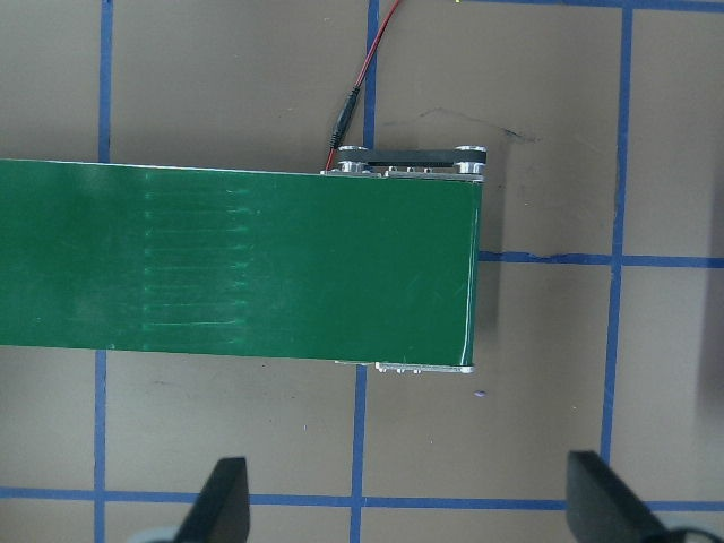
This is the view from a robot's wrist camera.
<question>Say whether the spot at pixel (87, 399) is located less than 0.3 m from the camera that shot this.</question>
<answer>No</answer>
<question>Checking: how far is the spot at pixel (94, 126) from the spot at pixel (147, 513)? Round it.</question>
<answer>Around 0.37 m</answer>
<question>distance the spot at pixel (87, 399) and the spot at pixel (13, 441)
Round it.</question>
<answer>Around 0.08 m</answer>
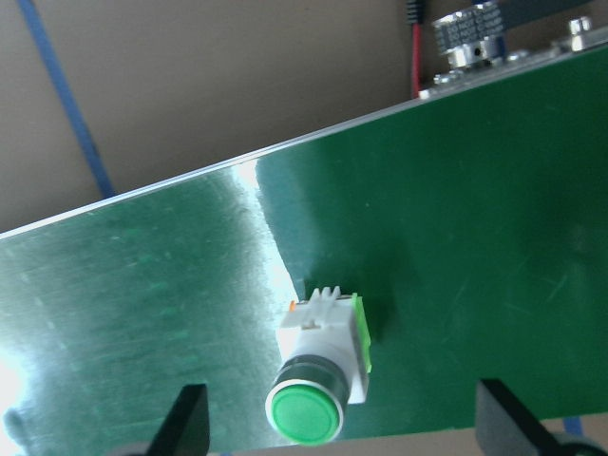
<question>Say whether the button @ (318, 370) is located less than 0.081 m from the camera that shot this.</question>
<answer>No</answer>
<question>Checking: how far is the button @ (318, 370) from the spot at pixel (550, 27)? Round it.</question>
<answer>Around 0.19 m</answer>
<question>distance the spot at pixel (359, 276) and the spot at pixel (555, 121)
Round it.</question>
<answer>Around 0.10 m</answer>
